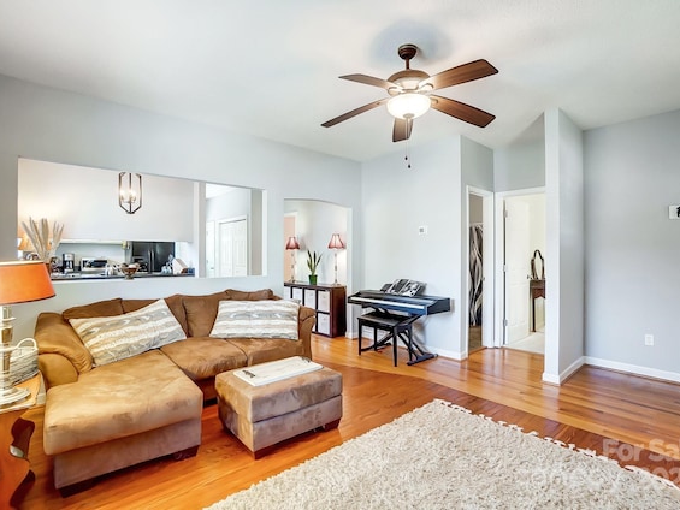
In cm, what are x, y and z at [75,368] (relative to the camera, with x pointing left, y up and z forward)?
(181, -78, 243)

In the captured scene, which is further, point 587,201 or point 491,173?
point 491,173

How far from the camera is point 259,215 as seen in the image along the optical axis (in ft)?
17.9

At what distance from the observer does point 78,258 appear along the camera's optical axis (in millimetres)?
5648

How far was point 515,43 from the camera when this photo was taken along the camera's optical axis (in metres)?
2.35

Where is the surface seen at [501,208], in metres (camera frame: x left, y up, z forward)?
(-2.21, 0.64, 4.84)

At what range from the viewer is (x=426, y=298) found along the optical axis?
4.21 meters

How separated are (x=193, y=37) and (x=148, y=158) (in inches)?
61.4

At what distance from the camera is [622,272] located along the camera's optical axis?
12.6 feet

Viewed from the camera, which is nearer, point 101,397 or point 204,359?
point 101,397

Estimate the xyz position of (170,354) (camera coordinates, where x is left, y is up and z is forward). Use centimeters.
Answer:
(139, -81, 291)

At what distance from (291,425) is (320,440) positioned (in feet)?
0.84

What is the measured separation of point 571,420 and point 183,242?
5607 millimetres

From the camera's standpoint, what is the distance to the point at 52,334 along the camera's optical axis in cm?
254

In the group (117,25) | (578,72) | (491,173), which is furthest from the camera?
(491,173)

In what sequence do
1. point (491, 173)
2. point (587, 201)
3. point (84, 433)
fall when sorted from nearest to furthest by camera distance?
1. point (84, 433)
2. point (587, 201)
3. point (491, 173)

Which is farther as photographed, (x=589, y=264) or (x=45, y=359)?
(x=589, y=264)

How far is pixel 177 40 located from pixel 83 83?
121 centimetres

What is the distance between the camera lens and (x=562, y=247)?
11.3 feet

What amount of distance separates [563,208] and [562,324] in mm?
1143

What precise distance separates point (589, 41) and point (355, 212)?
344 cm

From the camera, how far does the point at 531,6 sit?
2.00 metres

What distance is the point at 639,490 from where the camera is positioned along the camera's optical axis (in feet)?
6.11
